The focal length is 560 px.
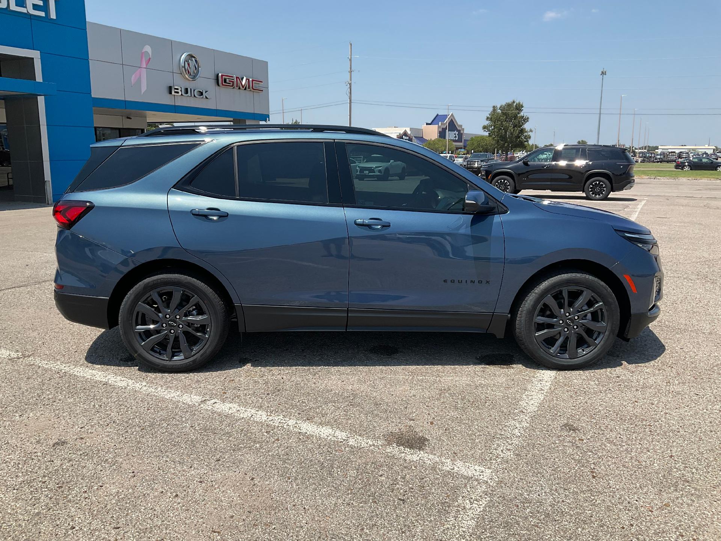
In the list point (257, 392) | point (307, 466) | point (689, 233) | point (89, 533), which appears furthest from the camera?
point (689, 233)

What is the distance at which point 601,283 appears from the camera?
4180 millimetres

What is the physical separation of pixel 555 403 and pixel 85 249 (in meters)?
3.51

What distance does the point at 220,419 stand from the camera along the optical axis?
3.52m

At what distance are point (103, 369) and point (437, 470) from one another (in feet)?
9.07

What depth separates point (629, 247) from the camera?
4234mm

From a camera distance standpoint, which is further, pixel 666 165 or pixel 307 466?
pixel 666 165

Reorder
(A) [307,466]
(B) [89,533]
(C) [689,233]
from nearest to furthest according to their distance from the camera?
(B) [89,533] → (A) [307,466] → (C) [689,233]

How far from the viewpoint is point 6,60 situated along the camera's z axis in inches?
677

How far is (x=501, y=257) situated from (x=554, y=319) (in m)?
0.64

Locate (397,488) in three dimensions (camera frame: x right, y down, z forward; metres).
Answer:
(0.19, 1.10, 2.84)

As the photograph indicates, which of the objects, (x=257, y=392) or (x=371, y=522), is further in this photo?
(x=257, y=392)

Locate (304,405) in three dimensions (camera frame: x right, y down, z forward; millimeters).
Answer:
(-370, 894, 3725)

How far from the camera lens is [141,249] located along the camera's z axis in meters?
4.06

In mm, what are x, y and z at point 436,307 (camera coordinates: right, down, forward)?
(565, 274, 4191)

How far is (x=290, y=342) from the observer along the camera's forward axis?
4.92 metres

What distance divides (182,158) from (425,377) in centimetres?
245

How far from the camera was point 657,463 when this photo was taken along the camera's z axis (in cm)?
305

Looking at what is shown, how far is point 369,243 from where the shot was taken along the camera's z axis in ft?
13.3

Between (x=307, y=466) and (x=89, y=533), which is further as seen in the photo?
(x=307, y=466)

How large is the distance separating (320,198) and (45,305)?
3723mm

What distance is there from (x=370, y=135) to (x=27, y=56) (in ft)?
55.2

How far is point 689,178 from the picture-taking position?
33750 mm
